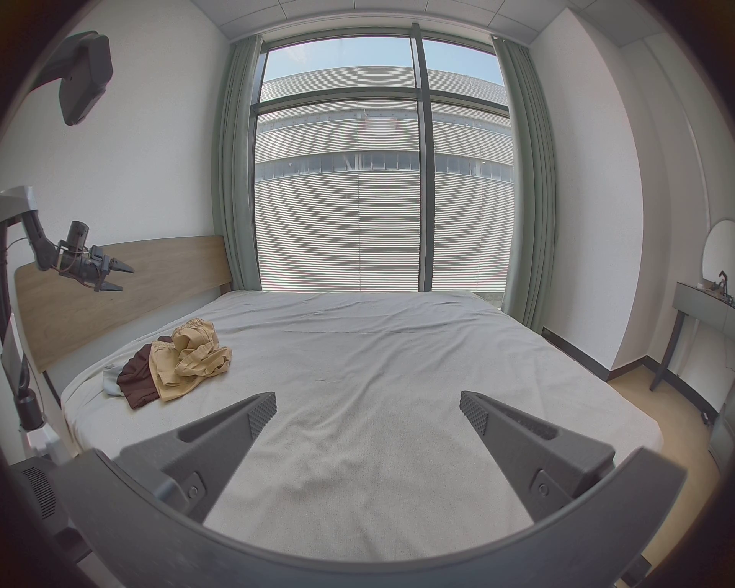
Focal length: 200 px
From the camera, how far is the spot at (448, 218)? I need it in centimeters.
The spot at (448, 218) sits about 138.6 centimeters away.

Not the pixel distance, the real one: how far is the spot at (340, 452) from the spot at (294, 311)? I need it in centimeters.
~85.7 centimeters

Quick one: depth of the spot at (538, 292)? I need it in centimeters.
About 131.9 centimeters from the camera.

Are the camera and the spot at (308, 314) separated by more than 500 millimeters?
yes

